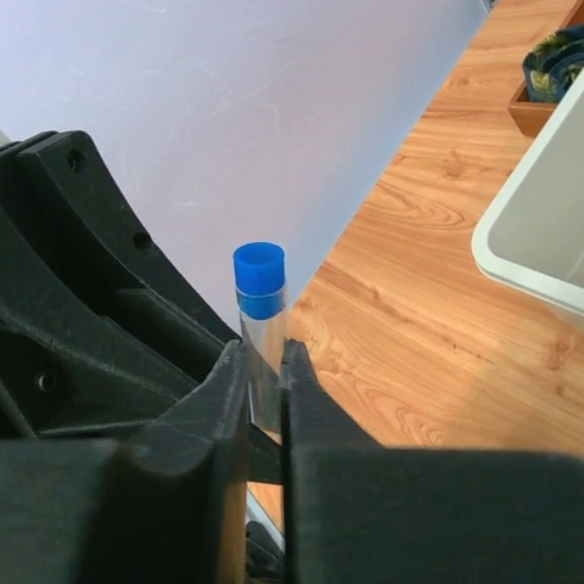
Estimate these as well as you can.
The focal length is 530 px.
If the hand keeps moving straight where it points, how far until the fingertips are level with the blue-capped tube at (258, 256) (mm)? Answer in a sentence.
Projected onto the approach axis, the distance from the fingertips to the blue-capped tube at (258, 256) comes to 12 mm.

